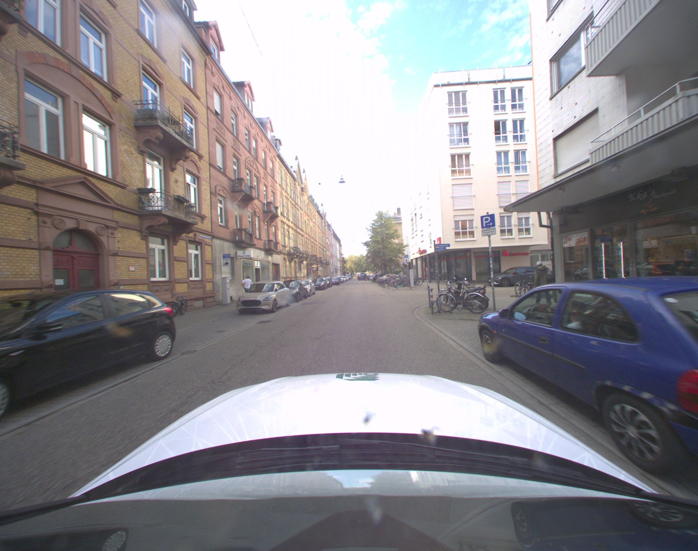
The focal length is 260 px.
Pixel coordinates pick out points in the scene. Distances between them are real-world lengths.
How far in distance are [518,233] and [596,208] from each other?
1636 cm

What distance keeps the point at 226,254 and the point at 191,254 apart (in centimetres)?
186

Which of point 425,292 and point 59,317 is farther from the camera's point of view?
point 425,292

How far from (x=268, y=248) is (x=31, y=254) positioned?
18908mm

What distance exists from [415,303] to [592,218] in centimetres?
720

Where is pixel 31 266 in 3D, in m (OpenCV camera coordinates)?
(-8.73, -0.19, 7.07)

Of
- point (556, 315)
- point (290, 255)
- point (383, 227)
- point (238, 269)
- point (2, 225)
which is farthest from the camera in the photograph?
point (383, 227)

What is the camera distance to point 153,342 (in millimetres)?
5172

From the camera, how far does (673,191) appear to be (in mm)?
6139

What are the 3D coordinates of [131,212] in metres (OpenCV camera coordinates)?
(-8.66, -2.35, 10.16)

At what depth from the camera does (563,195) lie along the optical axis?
7.94m

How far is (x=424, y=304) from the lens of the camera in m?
12.3

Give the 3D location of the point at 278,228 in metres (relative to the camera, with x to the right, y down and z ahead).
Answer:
(-8.35, -5.03, 28.88)

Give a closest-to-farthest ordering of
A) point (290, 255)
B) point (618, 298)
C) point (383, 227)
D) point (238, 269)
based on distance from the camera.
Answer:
point (618, 298)
point (238, 269)
point (290, 255)
point (383, 227)

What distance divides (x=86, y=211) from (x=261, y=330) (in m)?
6.99

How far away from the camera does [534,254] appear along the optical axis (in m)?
25.7

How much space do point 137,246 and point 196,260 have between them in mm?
4392

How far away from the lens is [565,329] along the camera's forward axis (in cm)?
272

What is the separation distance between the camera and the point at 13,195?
6.79 metres

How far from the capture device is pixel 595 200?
27.1 feet

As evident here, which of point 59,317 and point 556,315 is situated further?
point 59,317

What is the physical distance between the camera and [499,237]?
75.5 feet

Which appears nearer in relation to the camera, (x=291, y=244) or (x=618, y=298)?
(x=618, y=298)
